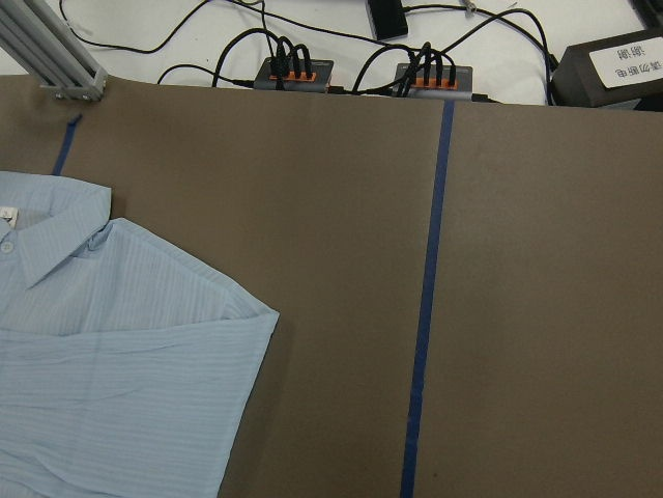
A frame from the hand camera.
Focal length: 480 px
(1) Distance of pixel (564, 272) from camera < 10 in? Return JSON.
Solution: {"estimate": false}
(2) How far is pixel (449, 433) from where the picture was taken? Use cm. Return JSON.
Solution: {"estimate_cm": 38.4}
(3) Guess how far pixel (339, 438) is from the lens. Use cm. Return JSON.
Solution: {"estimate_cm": 39.3}
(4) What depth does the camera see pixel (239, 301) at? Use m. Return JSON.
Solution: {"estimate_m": 0.439}
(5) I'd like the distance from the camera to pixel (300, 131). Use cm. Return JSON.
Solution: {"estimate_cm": 48.9}
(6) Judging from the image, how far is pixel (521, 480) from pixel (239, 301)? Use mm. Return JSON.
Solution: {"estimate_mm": 274}
